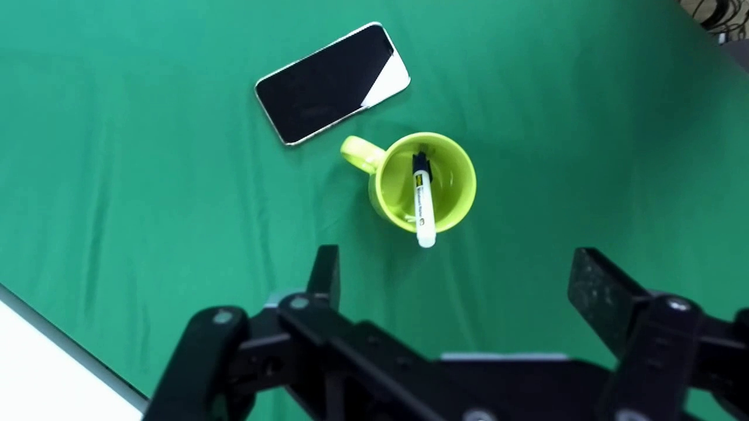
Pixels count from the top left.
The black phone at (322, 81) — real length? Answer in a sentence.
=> Taking its longest dimension, the black phone at (322, 81) measures about 14.9cm.
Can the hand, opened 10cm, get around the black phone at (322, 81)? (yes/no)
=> Yes.
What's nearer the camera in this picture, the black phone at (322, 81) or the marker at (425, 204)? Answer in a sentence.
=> In this photo, of the black phone at (322, 81) and the marker at (425, 204), the one closer to the camera is the marker.
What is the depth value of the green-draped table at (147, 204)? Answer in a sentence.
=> The green-draped table at (147, 204) lies at roughly 42.4cm from the camera.
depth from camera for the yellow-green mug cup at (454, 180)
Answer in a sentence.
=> Relative to the camera, the yellow-green mug cup at (454, 180) sits at a depth of 40.7cm.
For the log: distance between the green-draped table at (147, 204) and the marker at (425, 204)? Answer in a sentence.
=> The Euclidean distance from the green-draped table at (147, 204) to the marker at (425, 204) measures 27.4cm.
